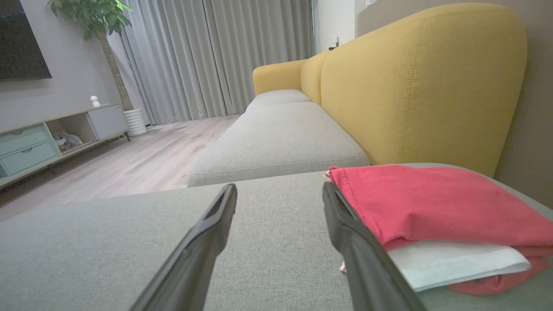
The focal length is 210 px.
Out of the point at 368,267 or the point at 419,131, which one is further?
the point at 419,131

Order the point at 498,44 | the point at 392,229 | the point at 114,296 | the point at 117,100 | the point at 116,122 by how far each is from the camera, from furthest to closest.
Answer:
1. the point at 117,100
2. the point at 116,122
3. the point at 498,44
4. the point at 114,296
5. the point at 392,229

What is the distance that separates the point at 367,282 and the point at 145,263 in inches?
10.82

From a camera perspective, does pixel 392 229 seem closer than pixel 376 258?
No

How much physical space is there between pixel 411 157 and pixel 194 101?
3683 millimetres

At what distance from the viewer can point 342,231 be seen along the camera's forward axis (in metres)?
0.08

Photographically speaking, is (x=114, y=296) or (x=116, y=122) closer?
(x=114, y=296)

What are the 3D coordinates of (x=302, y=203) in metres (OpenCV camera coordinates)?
(0.039, 0.047, 0.327)

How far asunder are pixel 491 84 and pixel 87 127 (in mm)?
3073

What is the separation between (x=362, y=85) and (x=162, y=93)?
3.70 meters

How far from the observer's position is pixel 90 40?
103.96 inches

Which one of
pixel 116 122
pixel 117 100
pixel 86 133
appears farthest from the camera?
pixel 117 100

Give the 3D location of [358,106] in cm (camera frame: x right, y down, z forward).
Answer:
(29.7, -23.7, 76.6)

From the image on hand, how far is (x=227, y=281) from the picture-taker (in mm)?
216

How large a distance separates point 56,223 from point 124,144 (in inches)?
106.74

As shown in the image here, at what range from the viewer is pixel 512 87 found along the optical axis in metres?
0.46

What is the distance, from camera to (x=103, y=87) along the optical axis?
9.179 ft

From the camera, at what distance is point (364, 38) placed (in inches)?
30.82

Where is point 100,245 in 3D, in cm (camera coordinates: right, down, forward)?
(-25.1, 10.4, 29.5)

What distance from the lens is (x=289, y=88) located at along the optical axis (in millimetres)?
2663

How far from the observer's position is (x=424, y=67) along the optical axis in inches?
18.38

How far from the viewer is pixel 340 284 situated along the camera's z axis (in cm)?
20.0

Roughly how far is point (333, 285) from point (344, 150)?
0.47 m
